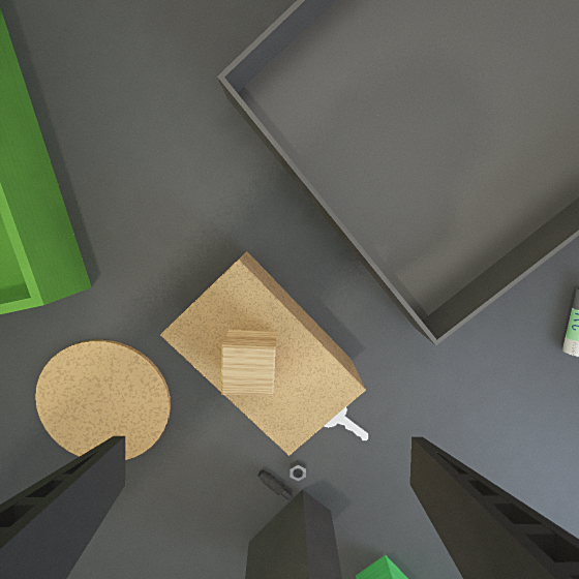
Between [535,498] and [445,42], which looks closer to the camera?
[445,42]

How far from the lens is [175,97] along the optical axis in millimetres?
246

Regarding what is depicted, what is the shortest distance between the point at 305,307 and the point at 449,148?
15.1 centimetres

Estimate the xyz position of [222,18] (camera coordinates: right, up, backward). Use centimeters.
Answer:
(-4.3, 17.7, -23.7)

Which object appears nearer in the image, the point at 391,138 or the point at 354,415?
the point at 391,138

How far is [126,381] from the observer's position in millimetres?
280

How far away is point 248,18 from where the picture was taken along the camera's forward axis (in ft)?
0.779

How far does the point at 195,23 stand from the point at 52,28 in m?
0.093

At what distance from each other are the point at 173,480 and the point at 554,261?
1.137 feet

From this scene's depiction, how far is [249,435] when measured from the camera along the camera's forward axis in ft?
0.971

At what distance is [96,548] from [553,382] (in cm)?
40.6

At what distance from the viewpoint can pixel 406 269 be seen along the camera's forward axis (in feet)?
0.882

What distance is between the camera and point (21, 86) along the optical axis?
0.779ft

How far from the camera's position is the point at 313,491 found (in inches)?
12.09

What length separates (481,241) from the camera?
266 mm

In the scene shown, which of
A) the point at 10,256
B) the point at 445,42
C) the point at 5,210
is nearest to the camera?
the point at 5,210

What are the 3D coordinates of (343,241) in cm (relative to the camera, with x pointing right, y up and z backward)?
(4.0, 3.5, -26.7)
